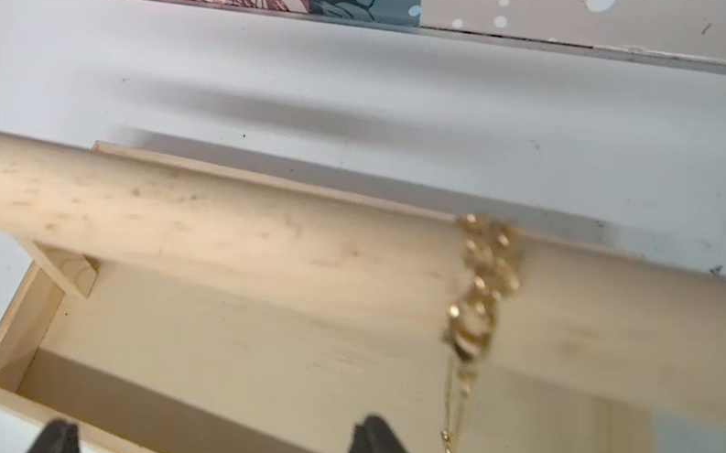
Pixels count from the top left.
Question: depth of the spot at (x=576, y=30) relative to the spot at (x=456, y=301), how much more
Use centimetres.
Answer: The spot at (x=576, y=30) is 36.8 centimeters farther back.

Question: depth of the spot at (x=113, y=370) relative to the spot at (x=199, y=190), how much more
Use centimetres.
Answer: The spot at (x=113, y=370) is 23.7 centimeters farther back.

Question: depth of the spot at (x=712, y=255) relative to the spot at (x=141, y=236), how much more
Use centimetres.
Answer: The spot at (x=712, y=255) is 27.6 centimeters farther back.

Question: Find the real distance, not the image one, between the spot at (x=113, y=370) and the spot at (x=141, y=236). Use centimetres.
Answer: Just about 26.9 centimeters.

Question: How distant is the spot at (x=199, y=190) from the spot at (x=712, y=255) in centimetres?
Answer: Best guess: 33.9 centimeters.

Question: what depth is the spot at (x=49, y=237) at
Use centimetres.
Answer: About 10.4 centimeters from the camera.

